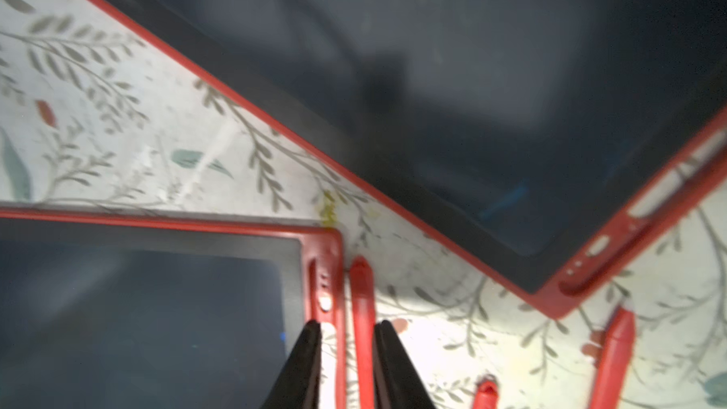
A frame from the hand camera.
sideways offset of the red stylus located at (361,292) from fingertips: 0.3 centimeters to the right
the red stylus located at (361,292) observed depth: 10.5 centimeters
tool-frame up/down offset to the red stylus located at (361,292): 0.5 centimeters up
